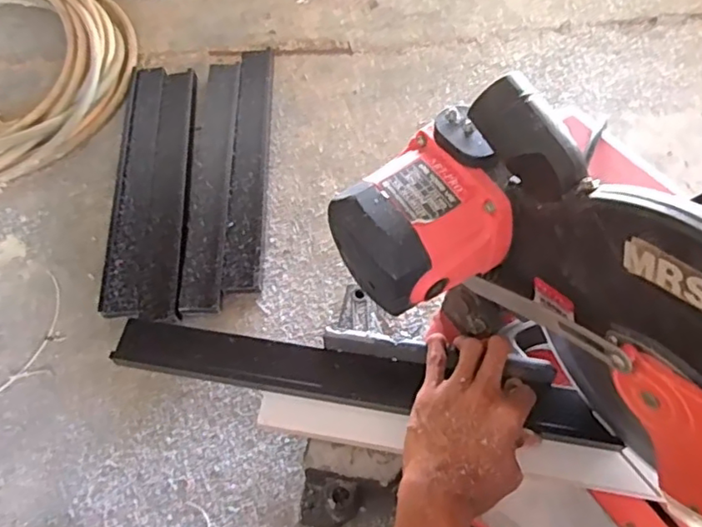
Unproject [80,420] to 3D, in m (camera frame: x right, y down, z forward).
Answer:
(-0.285, 0.166, 0.638)

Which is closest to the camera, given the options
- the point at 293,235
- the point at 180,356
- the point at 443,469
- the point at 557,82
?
the point at 443,469

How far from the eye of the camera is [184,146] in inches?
31.11

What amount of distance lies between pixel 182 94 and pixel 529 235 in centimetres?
58.1

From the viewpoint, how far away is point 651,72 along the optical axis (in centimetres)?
83.1

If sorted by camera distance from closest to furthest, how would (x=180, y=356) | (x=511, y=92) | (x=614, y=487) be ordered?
(x=511, y=92), (x=614, y=487), (x=180, y=356)

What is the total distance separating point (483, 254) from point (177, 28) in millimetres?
681

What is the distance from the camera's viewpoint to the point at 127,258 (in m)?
0.715

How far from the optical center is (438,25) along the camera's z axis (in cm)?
88.9

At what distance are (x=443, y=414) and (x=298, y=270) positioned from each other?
0.304 meters

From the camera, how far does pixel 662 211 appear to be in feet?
1.042

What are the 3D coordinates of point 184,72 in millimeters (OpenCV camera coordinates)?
(-235, -270, 855)

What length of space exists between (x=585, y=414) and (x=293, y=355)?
0.257 m

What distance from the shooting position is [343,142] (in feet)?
2.631

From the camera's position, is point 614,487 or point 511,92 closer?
point 511,92

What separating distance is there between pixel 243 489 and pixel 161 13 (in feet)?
2.326

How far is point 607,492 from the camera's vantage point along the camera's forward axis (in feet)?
1.666

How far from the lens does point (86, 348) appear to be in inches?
26.69

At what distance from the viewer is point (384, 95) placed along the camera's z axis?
32.77 inches

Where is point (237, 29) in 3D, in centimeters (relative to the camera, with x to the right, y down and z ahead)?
(-17.1, -35.1, 90.7)

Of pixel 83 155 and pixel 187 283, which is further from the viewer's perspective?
pixel 83 155

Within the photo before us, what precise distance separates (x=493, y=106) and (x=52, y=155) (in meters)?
0.623

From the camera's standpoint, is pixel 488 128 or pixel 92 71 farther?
pixel 92 71
